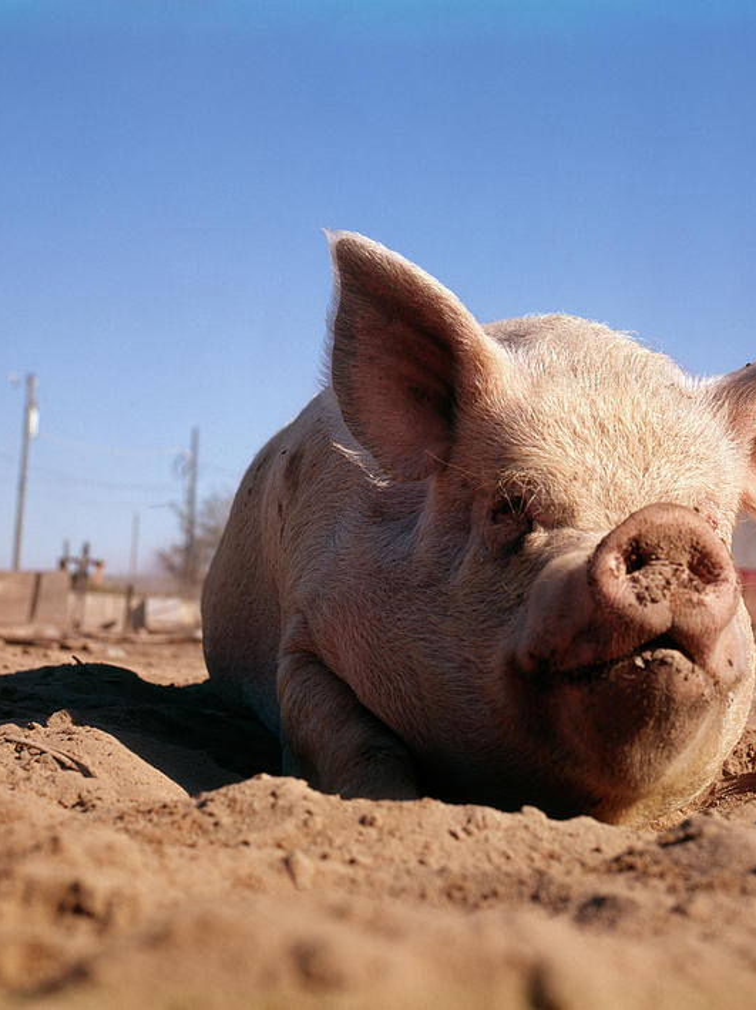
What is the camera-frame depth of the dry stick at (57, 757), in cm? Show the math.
Edge pixels: (2, 735), (94, 772)
True span across the view ≈ 32.9 cm
Apparent span = √((94 − 2)² + (772 − 735)²) = 99 px
Focal length ≈ 990 px
Depth = focal length × true span ÷ apparent span = 990 × 32.9 ÷ 99 = 329.0 cm
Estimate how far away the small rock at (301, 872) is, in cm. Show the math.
Edge pixels: (289, 852), (310, 885)
True span across the view ≈ 8.2 cm
Apparent span = √((310 − 289)² + (885 − 852)²) = 39 px
Depth = focal length × true span ÷ apparent span = 990 × 8.2 ÷ 39 = 208.2 cm
